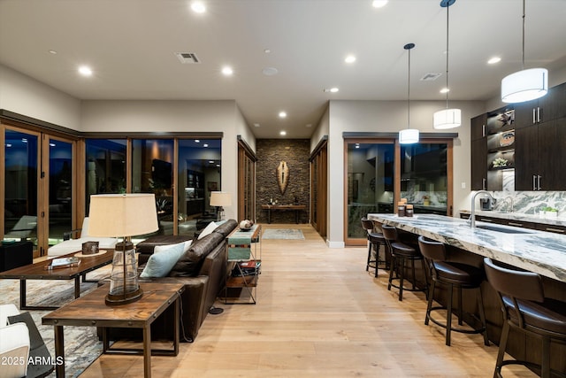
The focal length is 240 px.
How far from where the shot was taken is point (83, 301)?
1730mm

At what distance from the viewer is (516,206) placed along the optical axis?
16.0 ft

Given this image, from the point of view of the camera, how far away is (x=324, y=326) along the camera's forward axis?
97.8 inches

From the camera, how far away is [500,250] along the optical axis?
172 centimetres

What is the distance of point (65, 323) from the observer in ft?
4.97

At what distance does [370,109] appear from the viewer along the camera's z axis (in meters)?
5.75

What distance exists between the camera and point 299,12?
2893mm

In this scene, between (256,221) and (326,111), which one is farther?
(256,221)

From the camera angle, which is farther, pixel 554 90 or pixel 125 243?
pixel 554 90

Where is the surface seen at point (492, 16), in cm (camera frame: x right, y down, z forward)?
(253, -209, 296)

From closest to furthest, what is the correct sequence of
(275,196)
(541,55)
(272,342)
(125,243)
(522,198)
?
(125,243) < (272,342) < (541,55) < (522,198) < (275,196)

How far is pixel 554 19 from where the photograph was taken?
9.80 ft

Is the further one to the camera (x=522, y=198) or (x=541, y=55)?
(x=522, y=198)

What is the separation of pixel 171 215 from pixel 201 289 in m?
4.09

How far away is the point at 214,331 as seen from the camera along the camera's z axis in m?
2.38

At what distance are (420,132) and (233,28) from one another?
4631mm

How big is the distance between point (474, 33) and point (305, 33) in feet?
7.43

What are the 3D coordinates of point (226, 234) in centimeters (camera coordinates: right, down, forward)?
(-78, 63, 340)

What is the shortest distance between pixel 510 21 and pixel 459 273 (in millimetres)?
3237

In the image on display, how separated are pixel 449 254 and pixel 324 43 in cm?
318

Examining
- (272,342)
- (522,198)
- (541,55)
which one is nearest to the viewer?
(272,342)

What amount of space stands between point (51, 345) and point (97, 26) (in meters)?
3.64

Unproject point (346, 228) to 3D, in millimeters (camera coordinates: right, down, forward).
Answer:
(1499, 944, 5785)
